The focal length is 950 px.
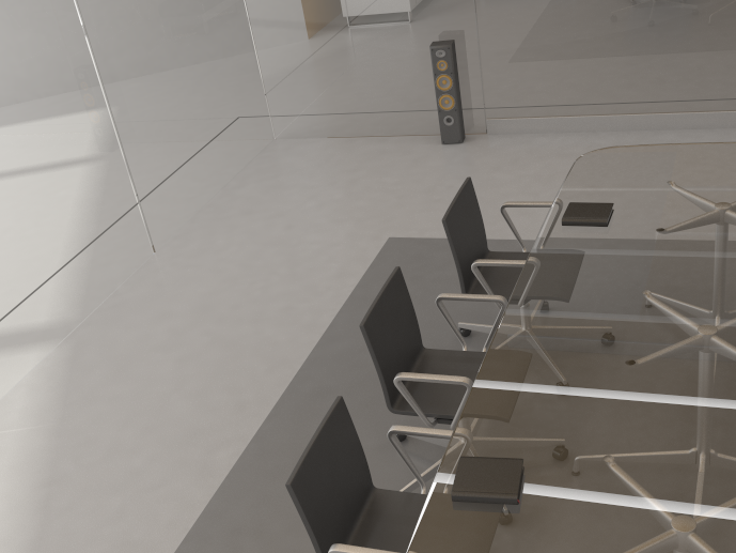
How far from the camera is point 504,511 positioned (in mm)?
2537

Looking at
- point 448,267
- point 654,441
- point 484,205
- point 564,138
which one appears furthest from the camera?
point 564,138

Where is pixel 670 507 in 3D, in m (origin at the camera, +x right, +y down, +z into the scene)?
(0.78, 0.60, 2.46)

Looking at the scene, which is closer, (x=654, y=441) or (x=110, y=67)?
(x=654, y=441)

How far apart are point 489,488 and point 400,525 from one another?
0.50 metres

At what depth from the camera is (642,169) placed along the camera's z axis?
13.9ft

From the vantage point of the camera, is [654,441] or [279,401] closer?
[654,441]

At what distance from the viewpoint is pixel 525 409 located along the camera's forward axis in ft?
9.55

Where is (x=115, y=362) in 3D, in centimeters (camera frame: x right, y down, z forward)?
(-133, 45, 495)

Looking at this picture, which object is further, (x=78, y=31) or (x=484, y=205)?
(x=484, y=205)

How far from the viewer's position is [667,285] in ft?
11.1

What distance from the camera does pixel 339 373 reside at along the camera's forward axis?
4517mm

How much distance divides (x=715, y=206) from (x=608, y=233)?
449 millimetres

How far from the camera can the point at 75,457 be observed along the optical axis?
4273 millimetres

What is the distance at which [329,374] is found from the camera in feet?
14.8

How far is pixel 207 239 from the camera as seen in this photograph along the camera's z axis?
6.10 m

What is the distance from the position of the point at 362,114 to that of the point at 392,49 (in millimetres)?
565

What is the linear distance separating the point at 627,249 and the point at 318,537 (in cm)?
169

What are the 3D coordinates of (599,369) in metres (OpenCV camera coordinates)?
(0.74, 0.30, 3.02)

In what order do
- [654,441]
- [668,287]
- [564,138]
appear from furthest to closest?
[564,138] → [668,287] → [654,441]

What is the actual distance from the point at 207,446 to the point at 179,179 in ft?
8.49

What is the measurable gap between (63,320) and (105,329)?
0.77ft

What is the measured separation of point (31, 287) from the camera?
5.00m
